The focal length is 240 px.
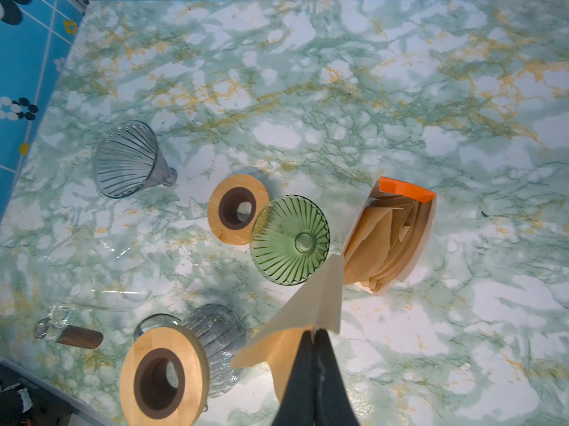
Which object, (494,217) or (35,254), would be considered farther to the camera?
(35,254)

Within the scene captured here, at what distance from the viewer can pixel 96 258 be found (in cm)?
46.5

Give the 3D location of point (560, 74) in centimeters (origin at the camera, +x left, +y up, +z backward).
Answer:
(-36.3, 17.2, -26.7)

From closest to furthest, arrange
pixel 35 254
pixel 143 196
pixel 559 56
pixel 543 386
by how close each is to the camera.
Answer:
pixel 543 386 < pixel 559 56 < pixel 143 196 < pixel 35 254

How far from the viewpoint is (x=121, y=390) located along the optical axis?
0.893 ft

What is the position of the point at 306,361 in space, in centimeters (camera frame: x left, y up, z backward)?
(-0.7, -4.2, -7.2)

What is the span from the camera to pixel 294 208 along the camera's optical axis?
296 millimetres

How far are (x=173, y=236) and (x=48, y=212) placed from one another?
11.64 inches

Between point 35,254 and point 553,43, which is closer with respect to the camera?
point 553,43

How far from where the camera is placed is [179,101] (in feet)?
1.539

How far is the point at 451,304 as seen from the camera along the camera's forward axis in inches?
10.67

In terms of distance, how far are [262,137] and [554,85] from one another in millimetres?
410

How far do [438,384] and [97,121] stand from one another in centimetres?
71.6

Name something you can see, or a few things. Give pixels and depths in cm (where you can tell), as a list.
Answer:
- glass jug (217,332)
- empty green dripper (289,240): 33.9 cm

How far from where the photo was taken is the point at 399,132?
1.064 feet

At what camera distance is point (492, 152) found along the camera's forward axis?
281 millimetres

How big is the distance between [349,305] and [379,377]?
0.085m

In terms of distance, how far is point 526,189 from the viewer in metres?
0.262
